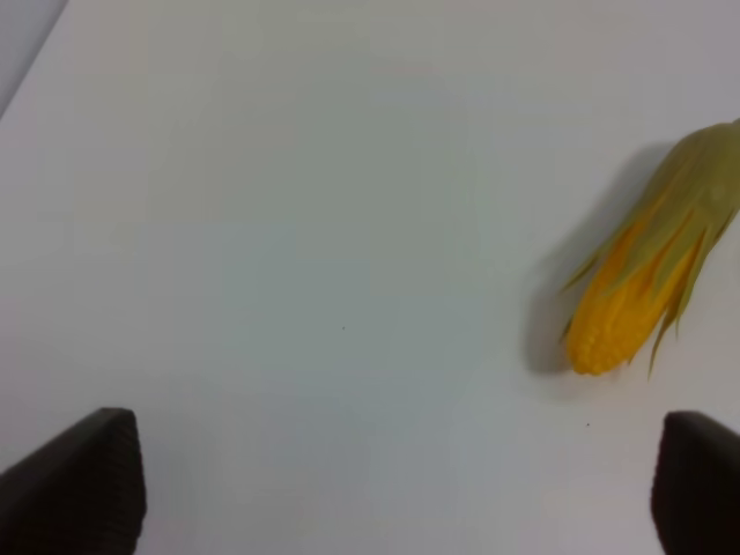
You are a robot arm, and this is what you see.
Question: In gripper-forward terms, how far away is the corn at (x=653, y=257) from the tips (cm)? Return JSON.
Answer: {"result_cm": 23.1}

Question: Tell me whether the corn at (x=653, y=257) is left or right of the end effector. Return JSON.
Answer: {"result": "right"}

